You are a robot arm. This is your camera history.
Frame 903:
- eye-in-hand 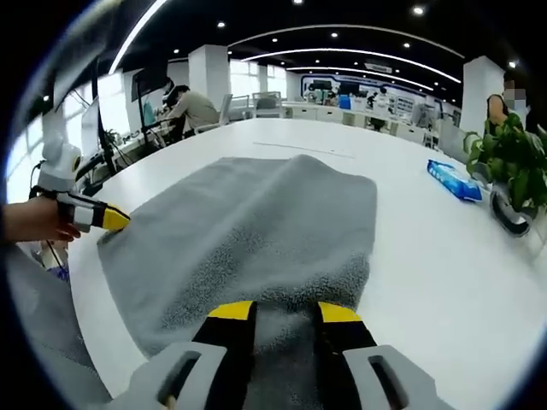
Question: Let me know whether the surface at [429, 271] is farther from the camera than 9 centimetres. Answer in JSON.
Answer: {"result": true}

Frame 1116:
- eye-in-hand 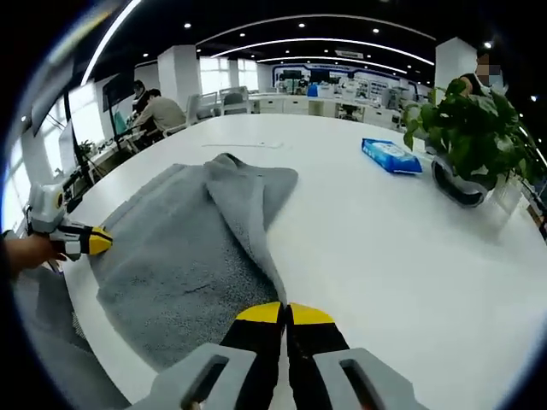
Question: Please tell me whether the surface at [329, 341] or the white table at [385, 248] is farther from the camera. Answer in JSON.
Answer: {"result": "white table at [385, 248]"}

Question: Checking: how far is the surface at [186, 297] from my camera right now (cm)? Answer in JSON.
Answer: {"result_cm": 14.9}

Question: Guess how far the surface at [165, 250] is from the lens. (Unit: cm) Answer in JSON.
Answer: {"result_cm": 19.3}

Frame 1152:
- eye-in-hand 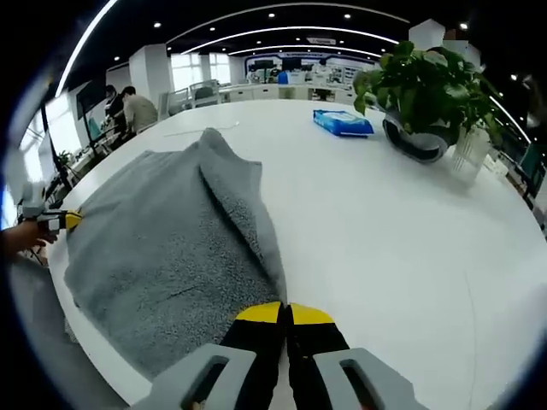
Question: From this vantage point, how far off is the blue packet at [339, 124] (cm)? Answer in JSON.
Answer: {"result_cm": 36.4}

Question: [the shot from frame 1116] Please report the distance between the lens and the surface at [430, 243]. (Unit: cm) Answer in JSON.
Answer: {"result_cm": 19.4}

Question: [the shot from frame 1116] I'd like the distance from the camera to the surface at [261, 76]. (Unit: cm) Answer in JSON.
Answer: {"result_cm": 491.2}

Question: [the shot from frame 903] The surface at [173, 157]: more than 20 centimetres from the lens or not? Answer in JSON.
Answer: {"result": true}

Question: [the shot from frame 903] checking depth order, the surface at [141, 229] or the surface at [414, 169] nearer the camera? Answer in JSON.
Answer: {"result": "surface at [141, 229]"}

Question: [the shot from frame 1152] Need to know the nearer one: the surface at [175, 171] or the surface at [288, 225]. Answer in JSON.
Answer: {"result": "surface at [288, 225]"}

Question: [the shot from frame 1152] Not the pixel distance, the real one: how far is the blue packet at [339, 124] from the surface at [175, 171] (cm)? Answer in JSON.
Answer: {"result_cm": 35.7}

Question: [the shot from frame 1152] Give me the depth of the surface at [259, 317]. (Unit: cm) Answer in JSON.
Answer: {"result_cm": 8.3}

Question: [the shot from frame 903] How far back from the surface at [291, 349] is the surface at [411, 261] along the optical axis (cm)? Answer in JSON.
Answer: {"result_cm": 6.3}

